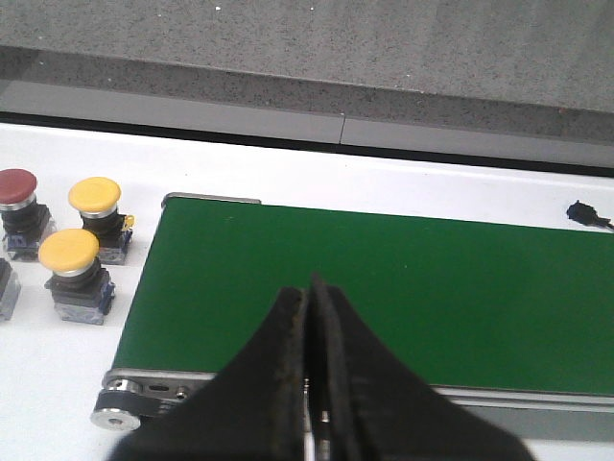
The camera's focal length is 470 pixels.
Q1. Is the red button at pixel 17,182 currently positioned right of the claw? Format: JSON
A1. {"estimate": false}

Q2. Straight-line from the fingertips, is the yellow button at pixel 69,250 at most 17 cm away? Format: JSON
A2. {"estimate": false}

